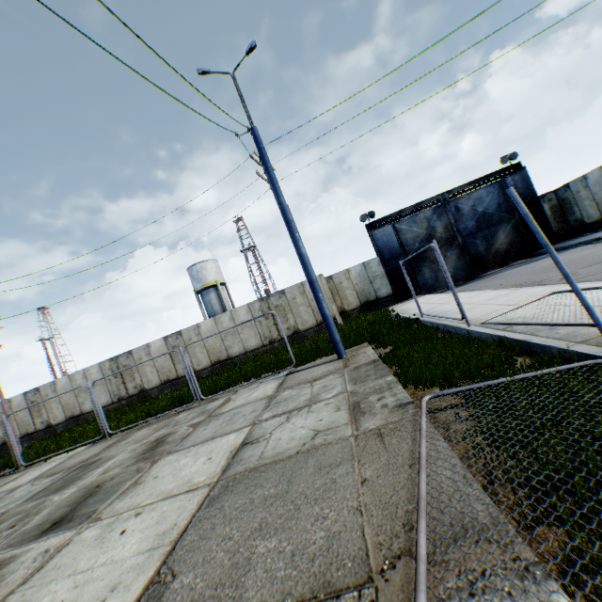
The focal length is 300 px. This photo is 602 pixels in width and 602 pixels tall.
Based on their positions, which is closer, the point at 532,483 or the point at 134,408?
the point at 532,483

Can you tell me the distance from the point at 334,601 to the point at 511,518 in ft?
4.39

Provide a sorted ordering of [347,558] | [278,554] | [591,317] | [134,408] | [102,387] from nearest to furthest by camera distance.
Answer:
1. [347,558]
2. [278,554]
3. [591,317]
4. [134,408]
5. [102,387]

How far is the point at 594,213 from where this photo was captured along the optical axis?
17875 millimetres

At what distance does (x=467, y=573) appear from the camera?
169 cm

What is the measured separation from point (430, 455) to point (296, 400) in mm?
3999

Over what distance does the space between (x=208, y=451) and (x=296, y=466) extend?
247 centimetres

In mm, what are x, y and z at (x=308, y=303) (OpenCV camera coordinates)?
(438, 146, 18703)

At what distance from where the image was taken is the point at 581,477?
2025 mm

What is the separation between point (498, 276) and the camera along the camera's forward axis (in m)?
16.4

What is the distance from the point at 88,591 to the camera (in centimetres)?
280

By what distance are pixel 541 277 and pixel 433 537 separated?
488 inches

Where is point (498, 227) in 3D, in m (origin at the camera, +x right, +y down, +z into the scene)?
(13.52, -5.07, 20.66)

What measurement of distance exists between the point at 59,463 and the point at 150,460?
6.41 m

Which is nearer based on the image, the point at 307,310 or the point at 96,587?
the point at 96,587

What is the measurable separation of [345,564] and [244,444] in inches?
132

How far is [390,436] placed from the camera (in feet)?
11.4

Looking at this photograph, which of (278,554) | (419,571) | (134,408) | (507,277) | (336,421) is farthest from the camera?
(134,408)

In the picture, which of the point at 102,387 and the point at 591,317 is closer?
the point at 591,317

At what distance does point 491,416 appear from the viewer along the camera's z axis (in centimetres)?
317

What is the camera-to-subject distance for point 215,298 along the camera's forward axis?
125 feet

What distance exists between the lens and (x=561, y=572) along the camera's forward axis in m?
1.56

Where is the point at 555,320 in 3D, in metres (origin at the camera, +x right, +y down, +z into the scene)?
(4.44, 0.34, 5.25)
